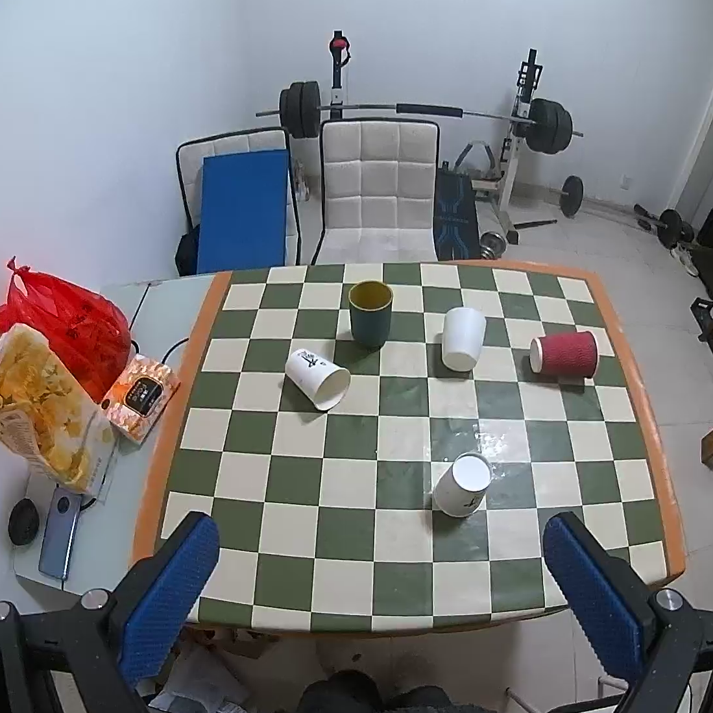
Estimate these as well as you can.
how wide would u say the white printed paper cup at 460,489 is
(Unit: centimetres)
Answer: Approximately 5.9 cm
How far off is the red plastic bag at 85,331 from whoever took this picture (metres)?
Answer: Approximately 0.569 m
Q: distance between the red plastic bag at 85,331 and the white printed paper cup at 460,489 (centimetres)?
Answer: Approximately 67.9 cm
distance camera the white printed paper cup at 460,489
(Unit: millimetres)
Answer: Approximately 484 mm
